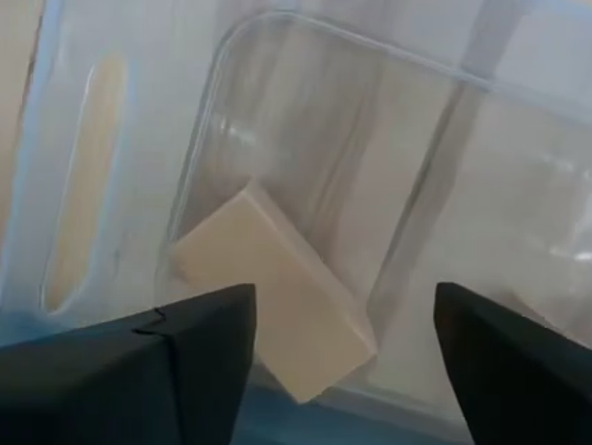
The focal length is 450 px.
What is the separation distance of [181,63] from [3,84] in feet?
0.19

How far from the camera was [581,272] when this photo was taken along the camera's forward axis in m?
0.16

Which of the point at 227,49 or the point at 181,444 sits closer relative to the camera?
the point at 181,444

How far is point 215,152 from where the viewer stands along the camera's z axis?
0.15 metres

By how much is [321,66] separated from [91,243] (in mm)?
100

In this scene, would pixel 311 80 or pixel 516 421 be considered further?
pixel 311 80

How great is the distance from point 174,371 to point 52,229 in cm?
11.8

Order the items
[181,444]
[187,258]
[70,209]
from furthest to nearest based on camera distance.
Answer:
[70,209]
[187,258]
[181,444]

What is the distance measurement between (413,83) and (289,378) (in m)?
0.10

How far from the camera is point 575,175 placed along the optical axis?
6.16 inches

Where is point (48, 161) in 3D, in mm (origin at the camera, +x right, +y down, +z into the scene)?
(-84, -21, 154)

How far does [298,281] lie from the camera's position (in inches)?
5.26

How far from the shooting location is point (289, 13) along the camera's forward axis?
0.14 meters

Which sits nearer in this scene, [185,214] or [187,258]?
[187,258]

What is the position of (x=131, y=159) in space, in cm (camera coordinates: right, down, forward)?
(-5.6, -2.1, 15.4)

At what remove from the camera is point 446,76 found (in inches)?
5.89

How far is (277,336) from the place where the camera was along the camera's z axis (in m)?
0.14

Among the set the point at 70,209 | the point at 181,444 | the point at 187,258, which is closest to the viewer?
the point at 181,444

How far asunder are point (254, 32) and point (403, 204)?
0.08m

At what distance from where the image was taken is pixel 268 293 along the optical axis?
13.5cm

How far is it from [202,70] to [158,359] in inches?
4.40

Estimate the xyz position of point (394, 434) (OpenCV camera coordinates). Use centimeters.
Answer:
(3.9, 8.4, 17.7)

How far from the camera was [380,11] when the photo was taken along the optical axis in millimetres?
145
